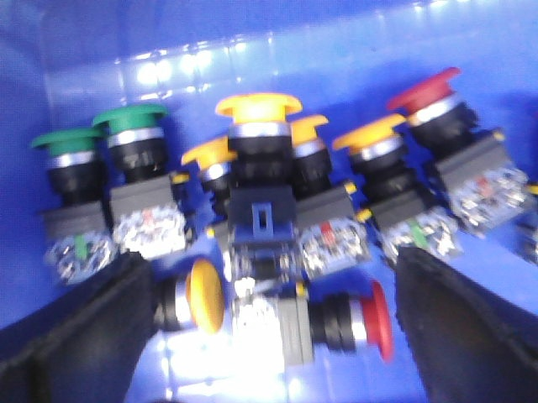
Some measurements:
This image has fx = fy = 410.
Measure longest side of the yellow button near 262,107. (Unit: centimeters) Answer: ~3.8 centimeters
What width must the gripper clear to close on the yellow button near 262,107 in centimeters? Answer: ~1.2 centimeters
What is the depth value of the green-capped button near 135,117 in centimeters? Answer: ~21.0 centimeters
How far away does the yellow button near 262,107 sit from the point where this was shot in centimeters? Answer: ~17.7 centimeters
